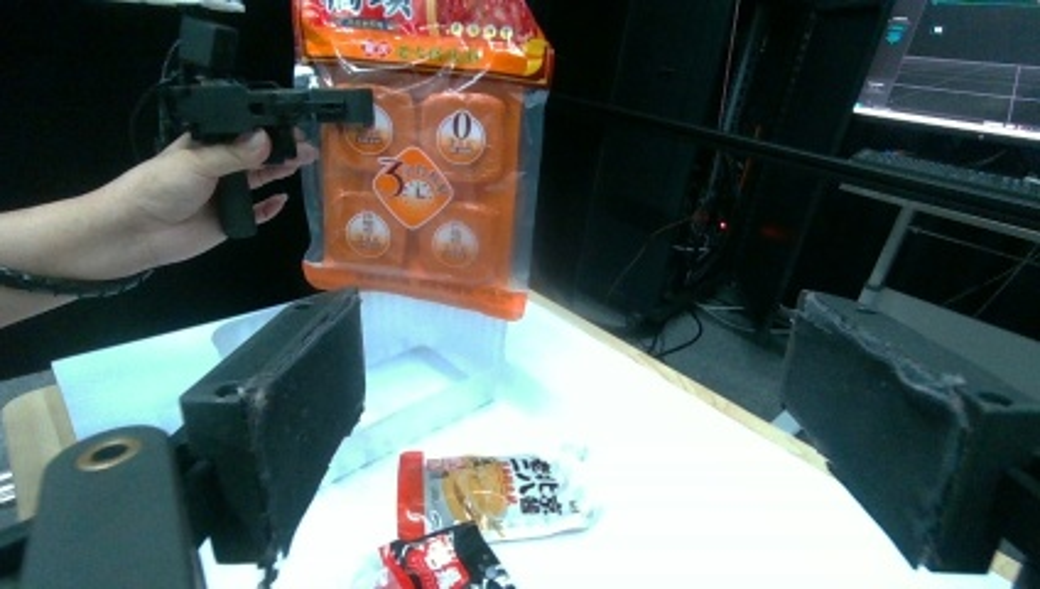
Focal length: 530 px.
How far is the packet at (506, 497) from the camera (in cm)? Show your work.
Actual size ≈ 15.0 cm
Edge pixels: (398, 496), (587, 499)
Size in pixels = √((587 - 398)² + (499 - 496)²) = 189 px
Distance = focal length · actual size / size in pixels = 530 · 15.0 / 189 = 42.1 cm
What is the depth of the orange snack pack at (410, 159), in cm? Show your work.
Actual size ≈ 16.4 cm
Edge pixels: (322, 159), (538, 159)
Size in pixels = 538 - 322 = 216 px
Distance = focal length · actual size / size in pixels = 530 · 16.4 / 216 = 40.2 cm
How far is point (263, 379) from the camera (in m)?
0.067
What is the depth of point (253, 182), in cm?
41.2
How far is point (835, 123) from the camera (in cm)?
146.5
